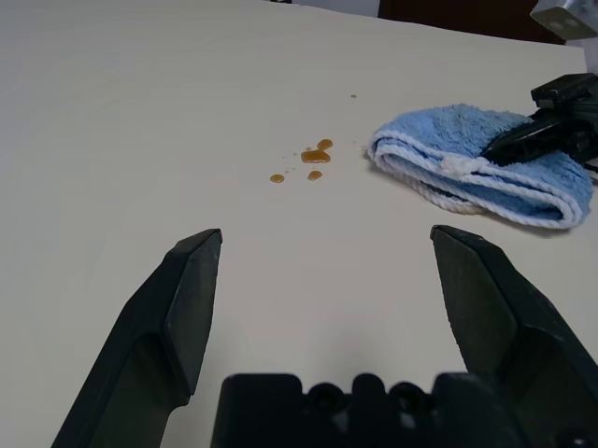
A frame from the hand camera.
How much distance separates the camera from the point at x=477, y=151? Looks like 30.7 cm.
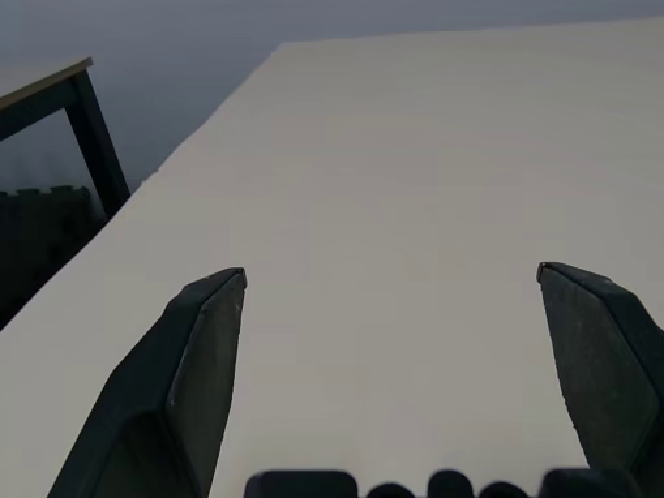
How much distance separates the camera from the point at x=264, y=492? Looks like 6.0 cm.
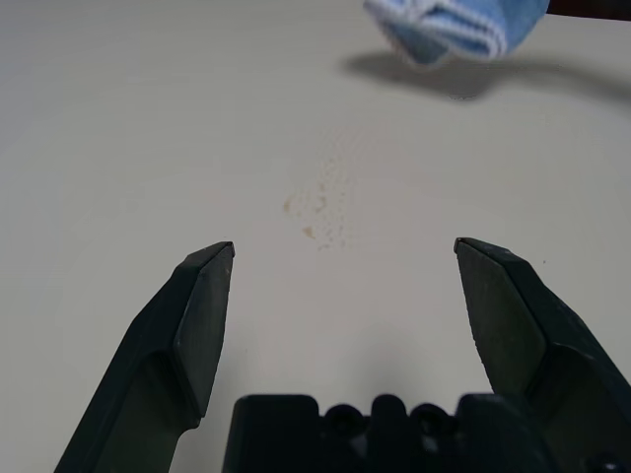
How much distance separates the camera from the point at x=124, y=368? Looks like 7.5 cm.
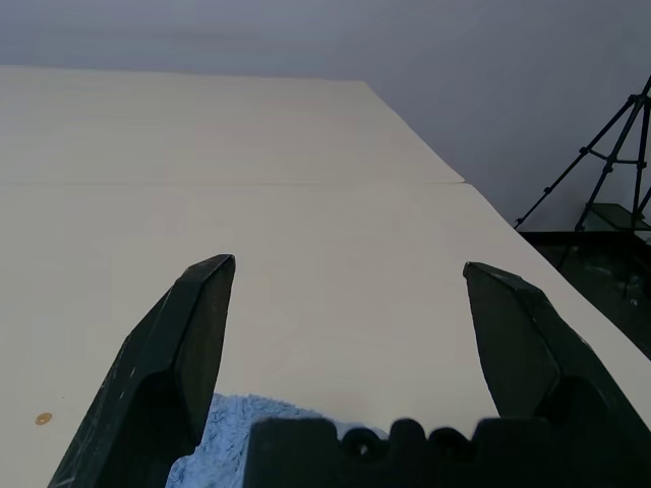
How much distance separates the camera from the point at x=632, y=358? Looks like 24.6 cm.
